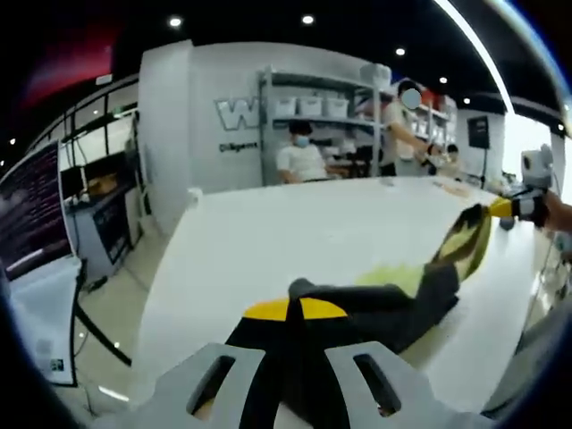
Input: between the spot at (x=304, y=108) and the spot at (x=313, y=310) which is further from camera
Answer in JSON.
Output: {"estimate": "spot at (x=304, y=108)"}
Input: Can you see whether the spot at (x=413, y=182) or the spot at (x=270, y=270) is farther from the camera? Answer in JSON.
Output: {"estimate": "spot at (x=413, y=182)"}
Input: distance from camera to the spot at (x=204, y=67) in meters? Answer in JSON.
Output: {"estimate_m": 1.83}
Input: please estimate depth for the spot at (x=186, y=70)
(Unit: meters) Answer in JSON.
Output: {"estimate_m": 1.62}
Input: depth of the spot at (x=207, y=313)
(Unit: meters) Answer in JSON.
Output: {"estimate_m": 0.29}
